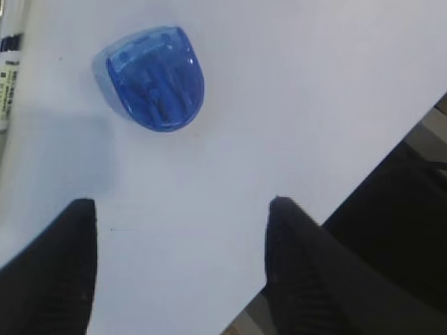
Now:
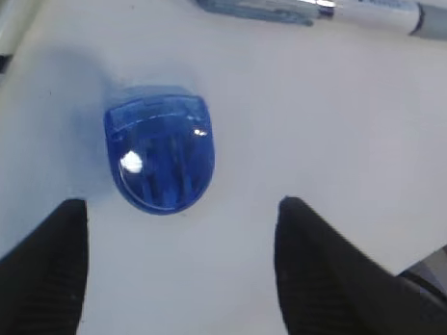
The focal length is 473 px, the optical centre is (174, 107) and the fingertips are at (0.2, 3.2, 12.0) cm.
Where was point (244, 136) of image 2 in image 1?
[226, 54]
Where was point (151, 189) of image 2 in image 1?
[158, 110]
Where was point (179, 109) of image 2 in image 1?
[163, 40]
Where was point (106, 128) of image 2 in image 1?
[109, 72]
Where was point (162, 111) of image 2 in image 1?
[150, 45]
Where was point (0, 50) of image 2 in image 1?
[12, 31]
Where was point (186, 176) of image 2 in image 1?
[184, 93]
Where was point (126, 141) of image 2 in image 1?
[127, 77]
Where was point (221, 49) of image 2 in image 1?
out of view
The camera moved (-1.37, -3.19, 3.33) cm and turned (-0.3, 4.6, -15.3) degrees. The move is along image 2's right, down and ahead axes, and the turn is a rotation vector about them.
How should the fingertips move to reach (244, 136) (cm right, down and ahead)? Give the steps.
Match in image 1: (226, 54)
Lens distortion: small
With the camera's turn undone = (226, 54) rotated by (0.3, -4.6, 15.3) degrees = (201, 62)
Disparity in y = 62 - 136 = -74 px
Pixels from centre = 62 - 107 = -45 px
Depth = (focal length · move down - pixels from centre · move ahead) / disparity = (473 · (-3.19) - (-45) · 3.33) / (-74) = (-1508.87 - (-149.85)) / (-74) = -1359.02 / (-74) = 18.4 cm
Right of the camera = (x - centre x) · depth / focal length = (244 - 174) · 18.4 / 473 = 2.7 cm
Down from the camera = (y - centre y) · depth / focal length = (136 - 107) · 18.4 / 473 = 1.1 cm
From the fingertips = (right, down, depth) - fingertips = (2.7, 1.1, 18.4) - (0.2, 3.2, 12.0) = (2.5, -2.1, 6.4) cm
Between the fingers? no
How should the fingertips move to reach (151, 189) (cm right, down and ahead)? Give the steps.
Match in image 1: (158, 110)
Lens distortion: small
With the camera's turn undone = (158, 110) rotated by (0.3, -4.6, 15.3) degrees = (120, 98)
Disparity in y = 98 - 189 = -91 px
Pixels from centre = 98 - 107 = -9 px
Depth = (focal length · move down - pixels from centre · move ahead) / disparity = (473 · (-3.19) - (-9) · 3.33) / (-91) = (-1508.87 - (-29.97)) / (-91) = -1478.9 / (-91) = 16.3 cm
Right of the camera = (x - centre x) · depth / focal length = (151 - 174) · 16.3 / 473 = -0.8 cm
Down from the camera = (y - centre y) · depth / focal length = (189 - 107) · 16.3 / 473 = 2.8 cm
From the fingertips = (right, down, depth) - fingertips = (-0.8, 2.8, 16.3) - (0.2, 3.2, 12.0) = (-1.0, -0.4, 4.3) cm
Between the fingers? no
